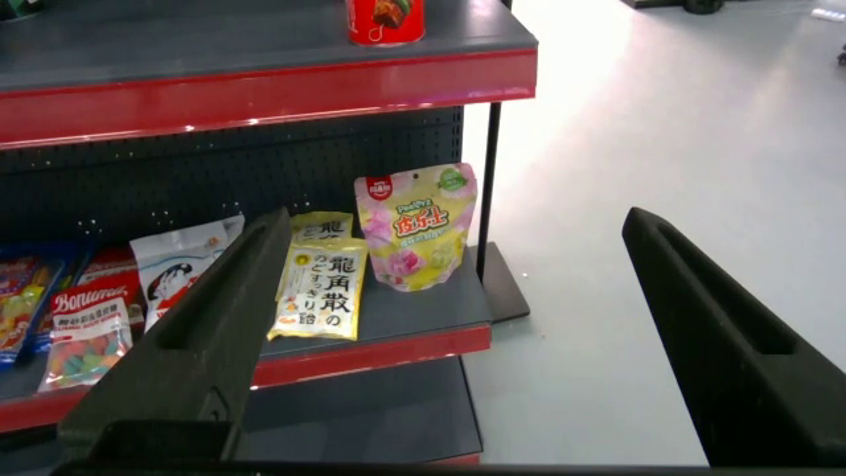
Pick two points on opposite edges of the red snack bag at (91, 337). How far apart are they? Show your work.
Actual size ≈ 16.4 cm
Edge pixels: (85, 384), (101, 278)
Size in pixels = sqrt((101 - 85)^2 + (384 - 278)^2) = 107 px
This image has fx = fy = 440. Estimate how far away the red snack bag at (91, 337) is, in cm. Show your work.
Distance from the camera = focal length * actual size / size in pixels = 440 * 16.4 / 107 = 67.4 cm
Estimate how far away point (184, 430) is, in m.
0.07
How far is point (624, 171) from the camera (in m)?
1.82
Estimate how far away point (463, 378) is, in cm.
104.3
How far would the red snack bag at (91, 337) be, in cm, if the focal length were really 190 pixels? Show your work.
Distance from the camera = focal length * actual size / size in pixels = 190 * 16.4 / 107 = 29.1 cm
